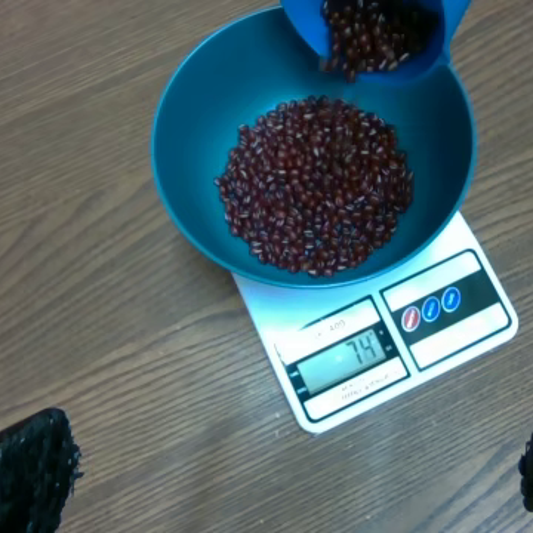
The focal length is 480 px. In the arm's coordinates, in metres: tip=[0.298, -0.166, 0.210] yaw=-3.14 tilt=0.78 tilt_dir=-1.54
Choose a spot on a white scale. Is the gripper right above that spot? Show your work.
White scale: at (361, 339)
Where the gripper would land: (315, 432)
Gap right in the image: about 0.028 m
Gap up in the image: about 0.055 m
Image right, in the arm's axes = (cos(yaw), sin(yaw)) = (cos(-3.14), sin(-3.14)) = (-1.000, -0.002)
Image up, in the arm's axes = (-sin(yaw), cos(yaw)) = (0.002, -1.000)
Move = gap right * image right + gap up * image up = 0.028 * (-1.000, -0.002) + 0.055 * (0.002, -1.000) = (-0.028, -0.055) m
New position = tip + move = (0.298, -0.166) + (-0.028, -0.055) = (0.270, -0.221) m
Length of the move = sqrt((-0.028)^2 + (-0.055)^2) = 0.062 m
Lined up (within 0.02 m)? 0.062 >= 0.02, so no
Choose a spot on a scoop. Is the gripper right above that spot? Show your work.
Scoop: at (441, 39)
Where the gripper would land: (315, 432)
Gap right in the image: about 0.062 m
Gap up in the image: about 0.186 m
Image right, in the arm's axes = (cos(yaw), sin(yaw)) = (cos(-3.14), sin(-3.14)) = (-1.000, -0.002)
Image up, in the arm's axes = (-sin(yaw), cos(yaw)) = (0.002, -1.000)
Move = gap right * image right + gap up * image up = 0.062 * (-1.000, -0.002) + 0.186 * (0.002, -1.000) = (-0.062, -0.186) m
New position = tip + move = (0.298, -0.166) + (-0.062, -0.186) = (0.236, -0.352) m
Length of the move = sqrt((-0.062)^2 + (-0.186)^2) = 0.196 m
Lined up (within 0.02 m)? 0.196 >= 0.02, so no
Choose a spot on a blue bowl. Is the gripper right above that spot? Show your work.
Blue bowl: at (246, 71)
Where the gripper would land: (315, 432)
Gap right in the image: about -0.044 m
Gap up in the image: about 0.209 m
Image right, in the arm's axes = (cos(yaw), sin(yaw)) = (cos(-3.14), sin(-3.14)) = (-1.000, -0.002)
Image up, in the arm's axes = (-sin(yaw), cos(yaw)) = (0.002, -1.000)
Move = gap right * image right + gap up * image up = -0.044 * (-1.000, -0.002) + 0.209 * (0.002, -1.000) = (0.044, -0.209) m
New position = tip + move = (0.298, -0.166) + (0.044, -0.209) = (0.342, -0.375) m
Length of the move = sqrt(0.044^2 + (-0.209)^2) = 0.214 m
Lined up (within 0.02 m)? 0.214 >= 0.02, so no
